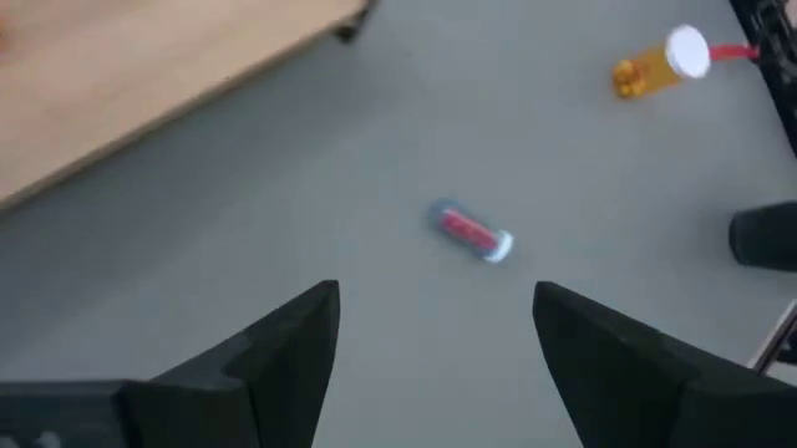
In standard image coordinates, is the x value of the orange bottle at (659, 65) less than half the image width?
no

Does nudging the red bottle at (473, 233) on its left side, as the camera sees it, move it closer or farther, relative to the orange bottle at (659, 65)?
closer

